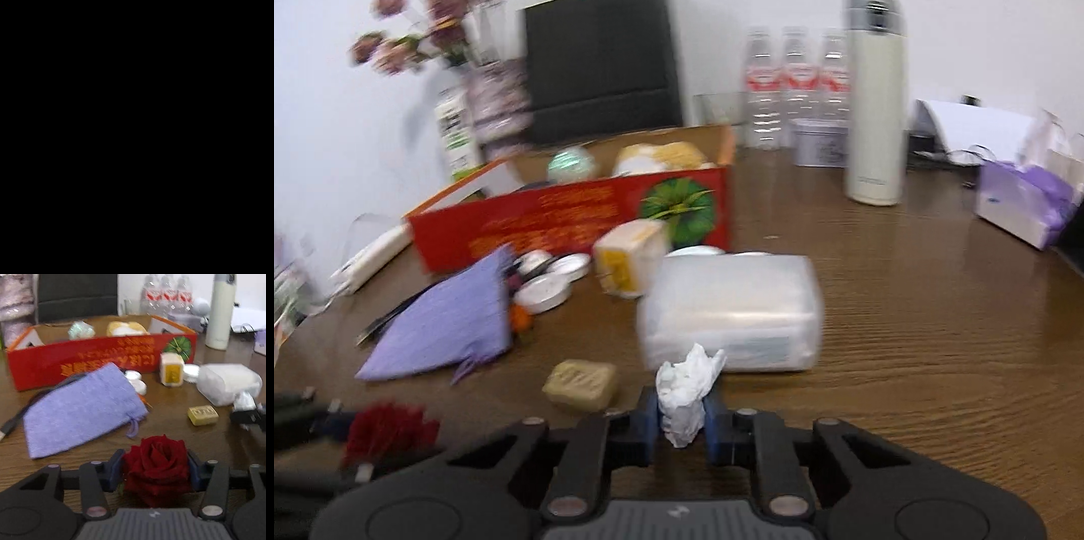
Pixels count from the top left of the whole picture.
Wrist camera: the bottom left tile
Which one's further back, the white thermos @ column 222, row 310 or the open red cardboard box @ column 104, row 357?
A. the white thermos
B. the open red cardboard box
A
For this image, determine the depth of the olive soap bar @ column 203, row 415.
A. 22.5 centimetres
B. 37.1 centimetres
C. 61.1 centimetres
A
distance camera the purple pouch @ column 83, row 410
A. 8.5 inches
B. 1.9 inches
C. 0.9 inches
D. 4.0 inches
A
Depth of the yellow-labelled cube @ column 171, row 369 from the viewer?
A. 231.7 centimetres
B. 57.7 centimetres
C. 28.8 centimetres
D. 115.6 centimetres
C
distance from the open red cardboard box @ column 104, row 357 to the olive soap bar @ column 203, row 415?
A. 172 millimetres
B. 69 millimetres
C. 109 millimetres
A
